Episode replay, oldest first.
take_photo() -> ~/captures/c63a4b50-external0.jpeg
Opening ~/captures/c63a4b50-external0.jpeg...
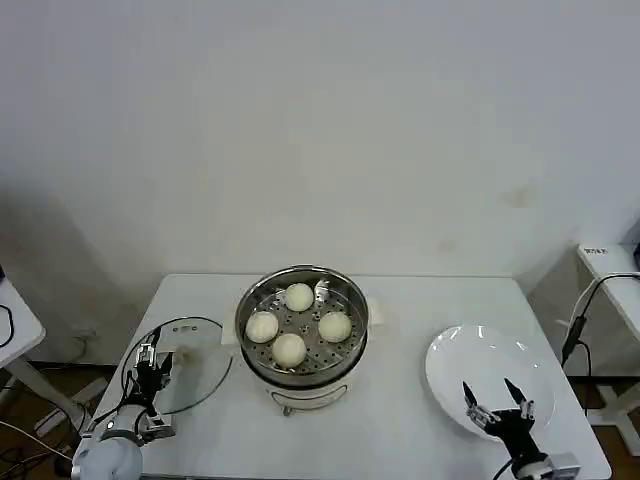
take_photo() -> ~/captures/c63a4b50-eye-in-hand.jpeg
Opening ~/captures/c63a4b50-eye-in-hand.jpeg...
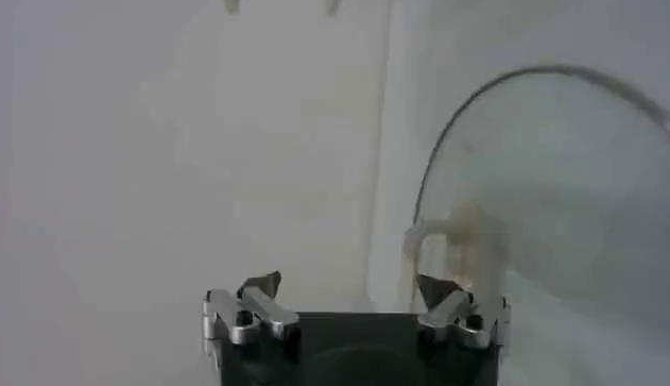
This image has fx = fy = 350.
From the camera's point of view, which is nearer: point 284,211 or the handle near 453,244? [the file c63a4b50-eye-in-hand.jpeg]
the handle near 453,244
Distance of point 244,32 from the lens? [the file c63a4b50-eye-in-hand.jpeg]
48 centimeters
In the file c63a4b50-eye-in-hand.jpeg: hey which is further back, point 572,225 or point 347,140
point 347,140
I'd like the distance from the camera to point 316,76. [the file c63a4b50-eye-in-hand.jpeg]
51 centimeters
